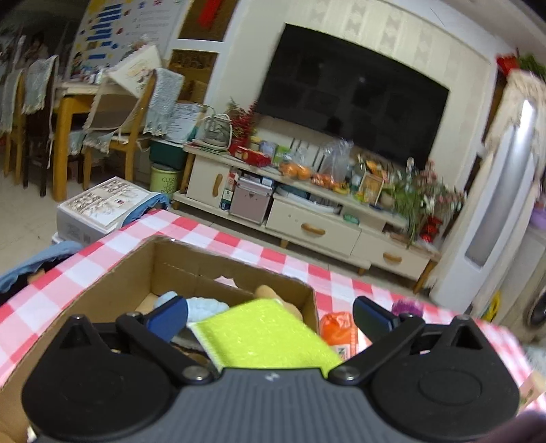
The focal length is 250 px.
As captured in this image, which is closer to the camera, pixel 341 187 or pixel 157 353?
pixel 157 353

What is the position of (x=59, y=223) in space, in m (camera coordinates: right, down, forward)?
(-0.485, -0.033, 0.429)

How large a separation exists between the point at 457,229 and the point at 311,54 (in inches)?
55.74

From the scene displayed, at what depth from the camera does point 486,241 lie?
44.98 inches

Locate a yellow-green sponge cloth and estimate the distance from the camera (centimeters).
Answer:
(270, 337), 18.1 centimeters

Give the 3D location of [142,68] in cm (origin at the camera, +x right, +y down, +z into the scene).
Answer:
(-72.0, -94.4, 104.4)

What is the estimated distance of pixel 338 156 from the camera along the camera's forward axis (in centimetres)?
134.0

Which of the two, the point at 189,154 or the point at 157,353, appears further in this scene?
the point at 189,154

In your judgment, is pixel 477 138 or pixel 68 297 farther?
pixel 477 138

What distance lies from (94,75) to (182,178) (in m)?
0.946

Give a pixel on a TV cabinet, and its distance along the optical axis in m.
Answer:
(307, 232), 1.428 m

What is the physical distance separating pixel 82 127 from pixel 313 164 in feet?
5.103

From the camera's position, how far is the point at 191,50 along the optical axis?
136.7 cm

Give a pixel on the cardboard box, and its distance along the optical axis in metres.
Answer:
(119, 283), 0.230 metres

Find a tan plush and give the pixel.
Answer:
(270,293)

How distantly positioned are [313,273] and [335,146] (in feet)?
3.449

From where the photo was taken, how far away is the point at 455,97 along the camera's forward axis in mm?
1200

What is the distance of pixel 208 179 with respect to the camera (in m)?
1.438

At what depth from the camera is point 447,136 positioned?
1.321 m

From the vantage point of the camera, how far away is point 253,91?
56.96 inches

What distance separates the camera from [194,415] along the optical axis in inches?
1.86
